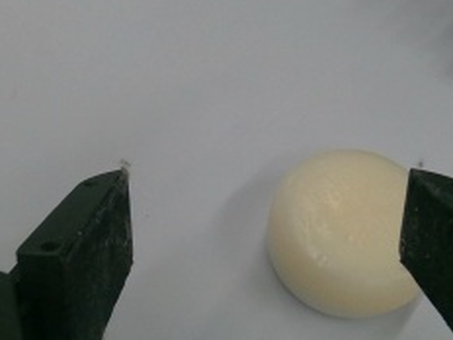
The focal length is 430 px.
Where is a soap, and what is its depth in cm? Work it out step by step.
Position in the image: (336, 213)
Endpoints: (331, 151), (348, 316)
Apparent size = sqrt((348 - 331)^2 + (316 - 151)^2) = 166 px
Physical size: about 6.4 cm
Depth = focal length * physical size / apparent size = 430 * 6.4 / 166 = 16.6 cm
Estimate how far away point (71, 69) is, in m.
0.247
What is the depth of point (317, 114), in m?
0.237
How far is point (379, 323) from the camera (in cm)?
16.9
